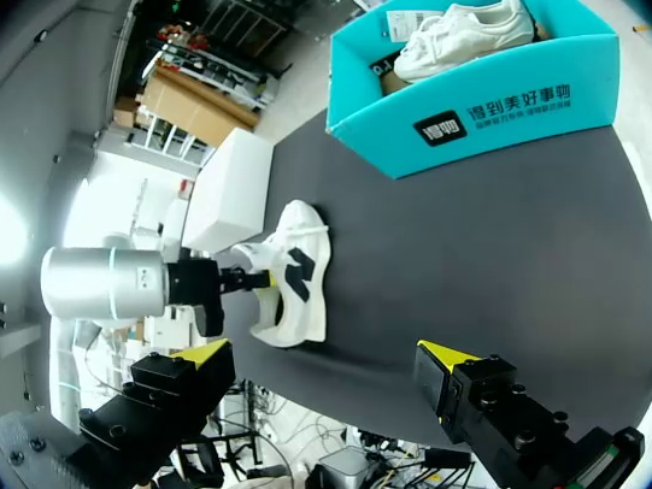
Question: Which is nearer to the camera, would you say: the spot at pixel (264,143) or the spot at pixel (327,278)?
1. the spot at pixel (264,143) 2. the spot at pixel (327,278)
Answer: 2

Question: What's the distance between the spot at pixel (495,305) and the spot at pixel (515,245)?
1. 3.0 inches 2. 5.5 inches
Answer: 1

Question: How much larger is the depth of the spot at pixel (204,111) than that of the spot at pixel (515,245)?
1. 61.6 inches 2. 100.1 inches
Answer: 2

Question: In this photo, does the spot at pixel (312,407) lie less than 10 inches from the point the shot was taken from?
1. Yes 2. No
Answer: 2

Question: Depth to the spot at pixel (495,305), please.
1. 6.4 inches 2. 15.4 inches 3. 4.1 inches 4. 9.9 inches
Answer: 4

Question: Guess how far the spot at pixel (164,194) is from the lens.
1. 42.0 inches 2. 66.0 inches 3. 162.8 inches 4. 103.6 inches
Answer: 3

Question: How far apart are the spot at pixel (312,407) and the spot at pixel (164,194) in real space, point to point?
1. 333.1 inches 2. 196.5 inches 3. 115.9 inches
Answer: 2

